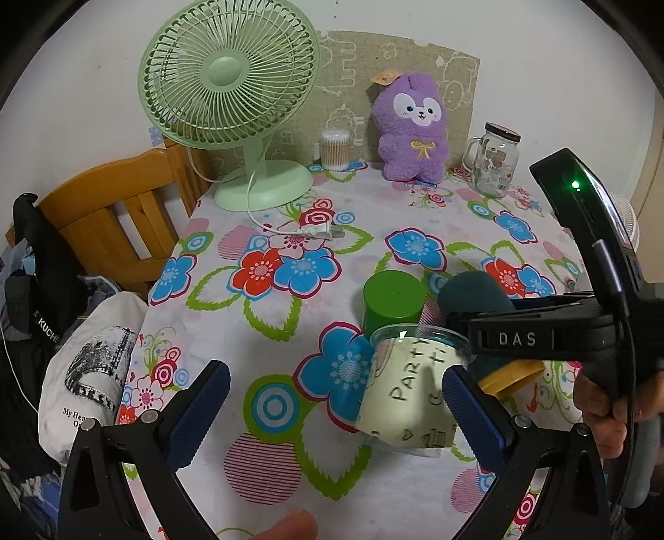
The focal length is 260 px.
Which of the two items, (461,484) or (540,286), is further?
(540,286)

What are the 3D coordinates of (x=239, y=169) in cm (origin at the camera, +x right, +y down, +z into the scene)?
(-17.8, -22.6, 41.8)

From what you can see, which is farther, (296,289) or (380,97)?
(380,97)

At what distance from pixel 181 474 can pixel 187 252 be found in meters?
0.267

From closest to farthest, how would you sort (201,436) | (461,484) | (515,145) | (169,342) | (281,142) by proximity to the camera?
(201,436)
(461,484)
(169,342)
(515,145)
(281,142)

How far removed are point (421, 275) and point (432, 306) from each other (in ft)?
0.136

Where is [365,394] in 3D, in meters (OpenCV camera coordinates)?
(0.019, 0.063, 0.145)

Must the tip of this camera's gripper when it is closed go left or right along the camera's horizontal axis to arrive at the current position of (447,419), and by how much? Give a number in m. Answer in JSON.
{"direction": "right", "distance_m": 0.062}

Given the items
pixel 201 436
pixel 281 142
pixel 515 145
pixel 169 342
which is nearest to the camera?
pixel 201 436

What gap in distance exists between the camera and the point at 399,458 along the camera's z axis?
15.0 centimetres

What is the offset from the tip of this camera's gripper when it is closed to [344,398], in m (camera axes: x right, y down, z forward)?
(0.008, 0.049, 0.053)

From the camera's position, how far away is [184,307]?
9.44 inches

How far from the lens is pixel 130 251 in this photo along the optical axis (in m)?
0.529

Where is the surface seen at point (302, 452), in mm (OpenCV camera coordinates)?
(-22, 116, 155)

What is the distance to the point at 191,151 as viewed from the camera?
0.361 metres

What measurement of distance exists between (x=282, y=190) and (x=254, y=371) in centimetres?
27.6

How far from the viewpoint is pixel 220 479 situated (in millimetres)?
135

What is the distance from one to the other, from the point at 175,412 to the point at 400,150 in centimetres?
44.9

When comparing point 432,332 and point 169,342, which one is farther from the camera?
point 169,342

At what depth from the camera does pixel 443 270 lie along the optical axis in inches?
10.72

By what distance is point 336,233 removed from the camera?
31.3 centimetres

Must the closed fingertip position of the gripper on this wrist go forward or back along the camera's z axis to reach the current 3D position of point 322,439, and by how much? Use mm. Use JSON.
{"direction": "forward", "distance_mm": 31}

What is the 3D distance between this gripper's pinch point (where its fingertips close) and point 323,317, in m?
0.104

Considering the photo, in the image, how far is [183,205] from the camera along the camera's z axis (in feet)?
1.579

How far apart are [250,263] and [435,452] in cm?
26.2

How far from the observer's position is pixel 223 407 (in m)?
0.175

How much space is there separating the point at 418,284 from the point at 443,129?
353mm
